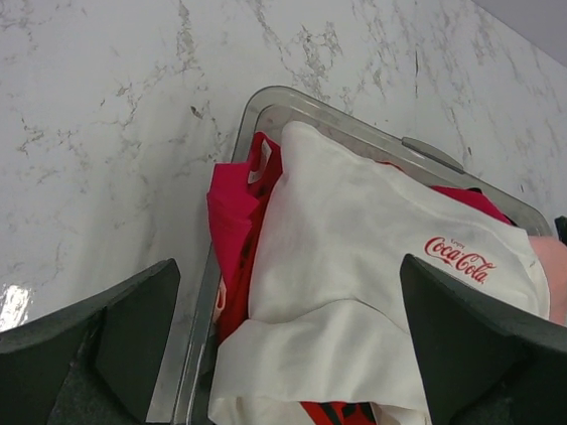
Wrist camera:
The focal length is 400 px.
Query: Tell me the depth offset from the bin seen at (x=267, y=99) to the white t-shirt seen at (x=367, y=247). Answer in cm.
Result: approximately -4.7 cm
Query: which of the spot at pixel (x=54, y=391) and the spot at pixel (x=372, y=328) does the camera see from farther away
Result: the spot at pixel (x=372, y=328)
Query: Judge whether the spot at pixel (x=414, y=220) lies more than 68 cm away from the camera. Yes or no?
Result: no
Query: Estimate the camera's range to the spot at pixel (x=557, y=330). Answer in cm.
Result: approximately 7.9 cm
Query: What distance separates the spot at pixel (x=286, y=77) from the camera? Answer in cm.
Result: approximately 46.1 cm
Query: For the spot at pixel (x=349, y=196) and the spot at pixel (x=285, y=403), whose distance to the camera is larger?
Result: the spot at pixel (x=349, y=196)
